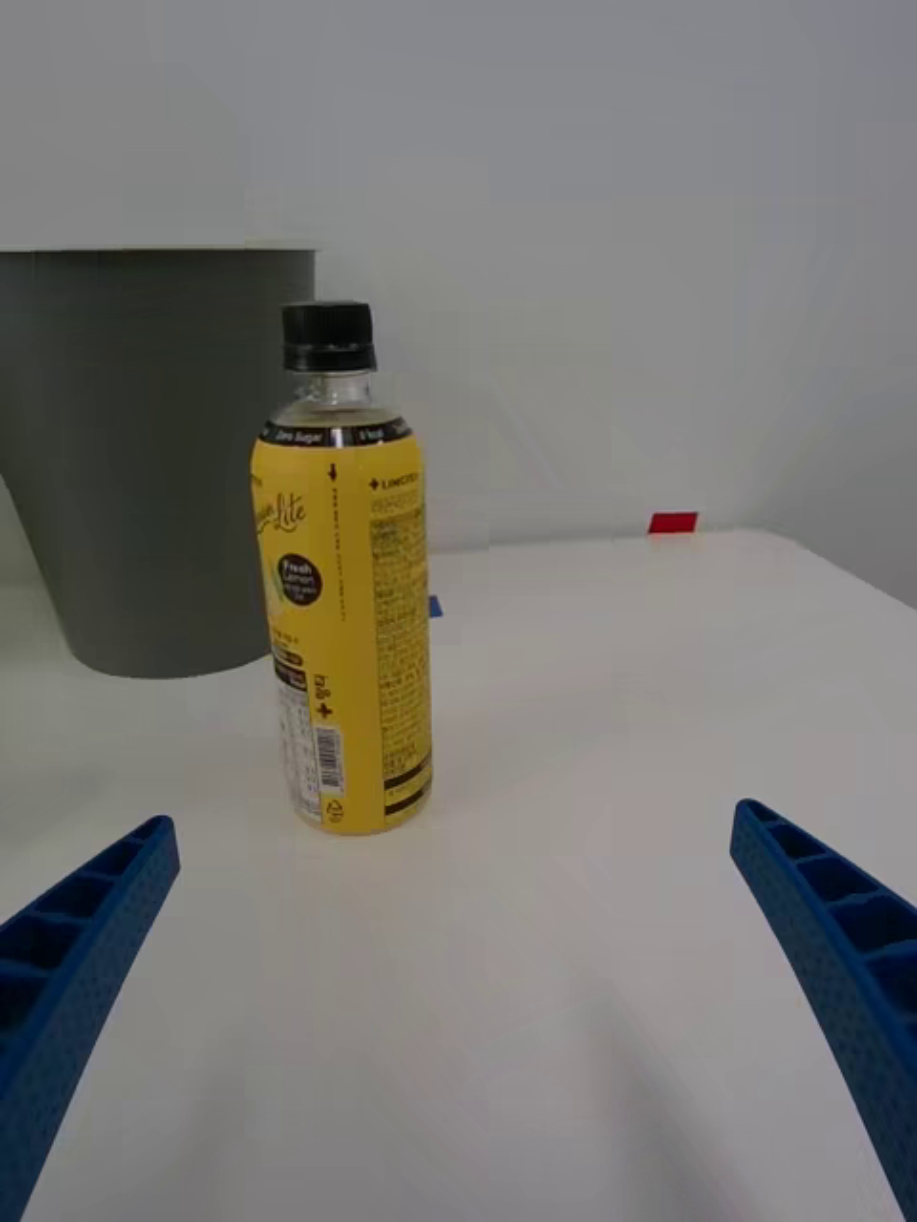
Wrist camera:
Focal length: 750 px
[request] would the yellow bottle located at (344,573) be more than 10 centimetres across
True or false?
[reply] False.
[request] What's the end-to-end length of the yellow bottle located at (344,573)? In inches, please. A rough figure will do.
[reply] 8 inches.
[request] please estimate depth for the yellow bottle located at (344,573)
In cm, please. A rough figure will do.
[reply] 26 centimetres.
